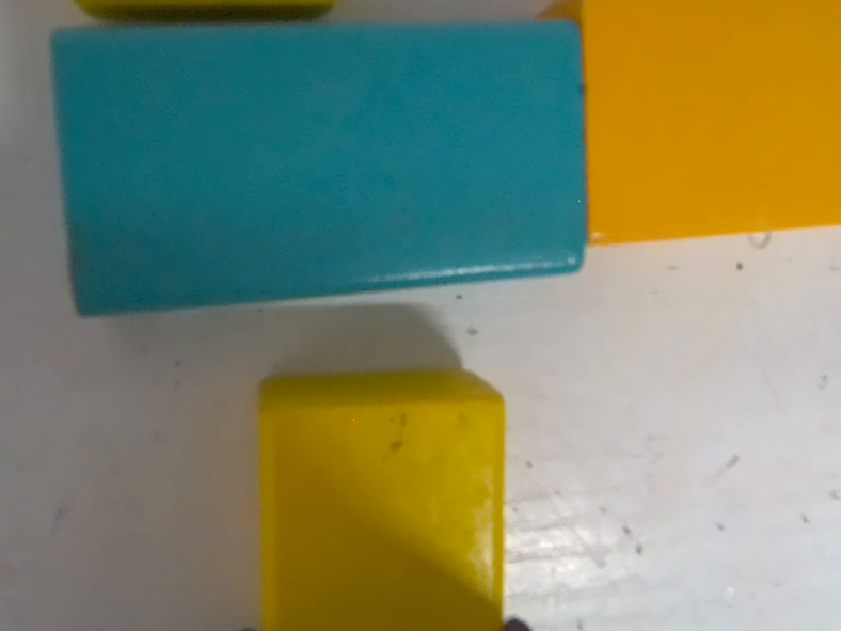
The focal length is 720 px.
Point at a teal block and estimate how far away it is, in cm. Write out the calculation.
Position in the image: (276, 161)
Opposite edges: (62, 173), (584, 131)
Apparent size = sqrt((584 - 62)^2 + (173 - 131)^2) = 524 px
Physical size: about 5.9 cm
Depth = focal length * physical size / apparent size = 720 * 5.9 / 524 = 8.1 cm
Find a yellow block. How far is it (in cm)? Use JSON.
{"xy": [377, 450], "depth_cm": 8.3}
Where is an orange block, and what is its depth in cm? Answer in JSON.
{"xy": [804, 108], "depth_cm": 9.2}
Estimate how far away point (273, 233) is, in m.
0.080
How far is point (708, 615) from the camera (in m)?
0.110
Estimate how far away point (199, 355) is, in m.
0.094
